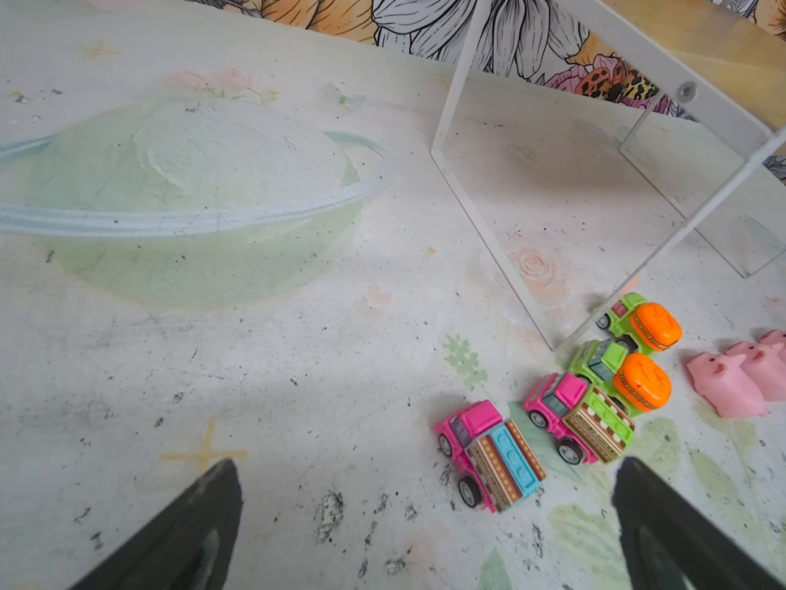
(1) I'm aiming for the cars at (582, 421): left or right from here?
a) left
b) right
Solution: b
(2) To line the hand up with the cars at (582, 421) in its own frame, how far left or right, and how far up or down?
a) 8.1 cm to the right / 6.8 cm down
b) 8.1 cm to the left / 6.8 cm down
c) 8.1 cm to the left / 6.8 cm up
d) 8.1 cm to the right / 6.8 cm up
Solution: a
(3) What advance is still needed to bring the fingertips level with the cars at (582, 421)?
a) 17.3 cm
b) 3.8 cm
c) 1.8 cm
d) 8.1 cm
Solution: d
